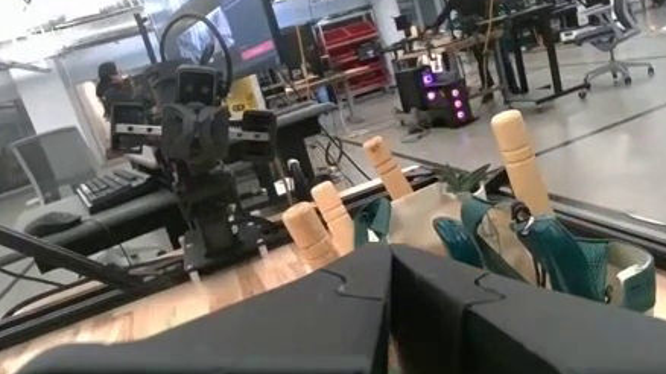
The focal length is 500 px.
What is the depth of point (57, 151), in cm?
345.8
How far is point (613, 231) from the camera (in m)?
0.506
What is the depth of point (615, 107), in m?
4.380
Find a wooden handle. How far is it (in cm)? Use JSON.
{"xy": [379, 154], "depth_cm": 37.2}
